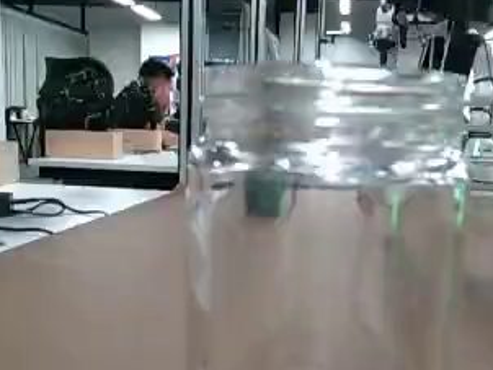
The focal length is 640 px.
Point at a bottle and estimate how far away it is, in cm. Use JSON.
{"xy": [327, 181], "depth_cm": 10.5}
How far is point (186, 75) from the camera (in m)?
1.325
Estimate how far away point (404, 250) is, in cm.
11.0
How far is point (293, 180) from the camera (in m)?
0.105
